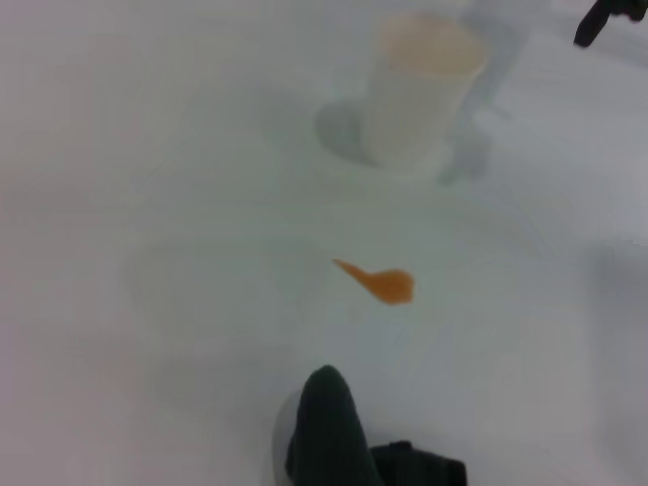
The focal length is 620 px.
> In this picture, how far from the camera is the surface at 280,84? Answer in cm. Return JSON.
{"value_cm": 44.7}
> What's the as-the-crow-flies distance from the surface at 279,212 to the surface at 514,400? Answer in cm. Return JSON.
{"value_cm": 16.3}
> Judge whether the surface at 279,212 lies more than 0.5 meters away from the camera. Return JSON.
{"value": false}
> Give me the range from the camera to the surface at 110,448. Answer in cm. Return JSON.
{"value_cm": 25.5}
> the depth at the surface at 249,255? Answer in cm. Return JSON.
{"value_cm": 33.6}
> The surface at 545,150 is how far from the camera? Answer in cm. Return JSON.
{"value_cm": 44.9}
